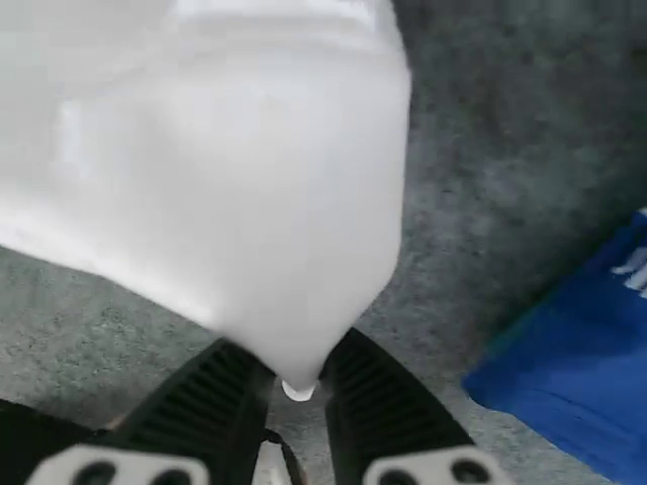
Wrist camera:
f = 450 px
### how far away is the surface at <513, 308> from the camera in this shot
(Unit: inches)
8.3 in.

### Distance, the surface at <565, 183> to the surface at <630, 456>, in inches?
5.2 in.

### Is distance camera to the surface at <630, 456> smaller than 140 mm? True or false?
False.

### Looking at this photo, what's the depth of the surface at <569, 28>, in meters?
0.147 m.

